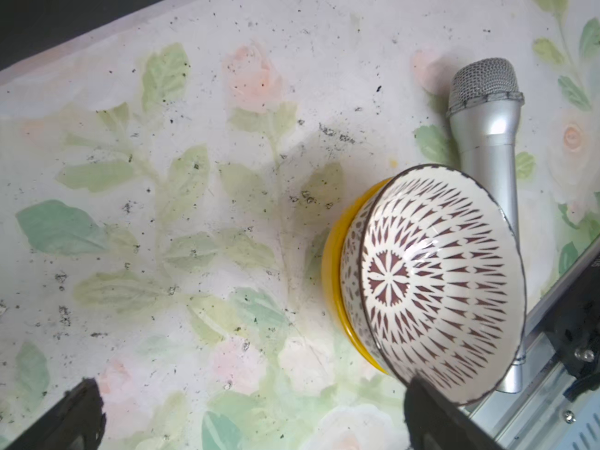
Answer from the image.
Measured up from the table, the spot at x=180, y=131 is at 0 millimeters.
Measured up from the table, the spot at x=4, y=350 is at 0 millimeters.
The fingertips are 119 millimeters off the table.
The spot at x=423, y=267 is 35 millimeters above the table.
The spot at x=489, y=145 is 35 millimeters above the table.
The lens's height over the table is 215 millimeters.
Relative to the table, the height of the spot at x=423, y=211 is 48 millimeters.
